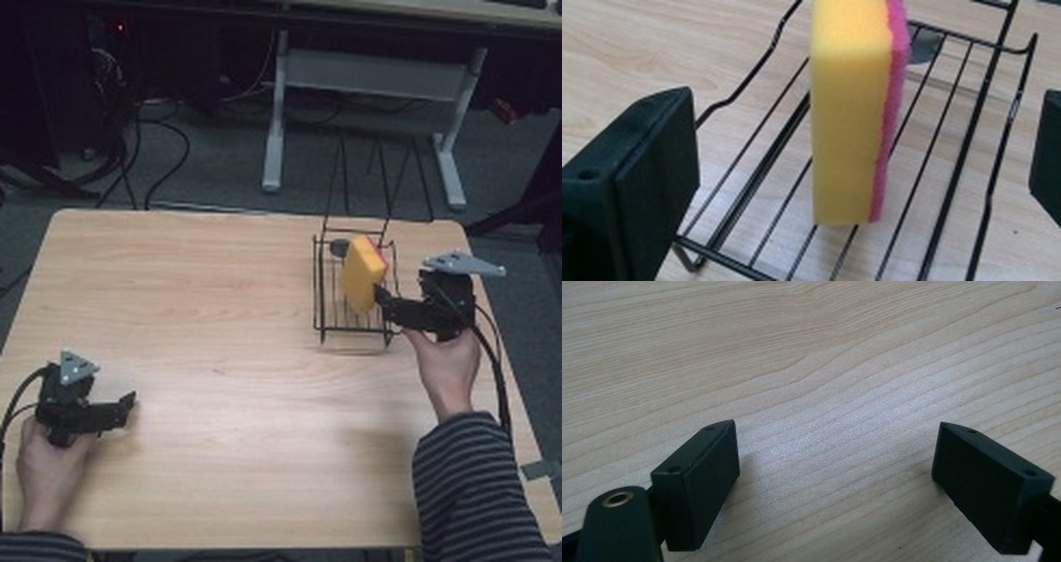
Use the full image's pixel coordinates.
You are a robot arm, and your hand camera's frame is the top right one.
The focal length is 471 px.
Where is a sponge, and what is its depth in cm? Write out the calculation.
Position in the image: (852, 74)
Endpoints: (811, 76), (904, 76)
Size in the image = 904 - 811 = 93 px
Physical size ≈ 2.9 cm
Distance from the camera = focal length * physical size / size in the image = 471 * 2.9 / 93 = 14.7 cm
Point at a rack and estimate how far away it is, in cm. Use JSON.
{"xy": [932, 199], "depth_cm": 26.4}
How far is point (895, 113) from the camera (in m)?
0.160
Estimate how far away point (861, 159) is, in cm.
17.7
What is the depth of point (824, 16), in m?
0.149
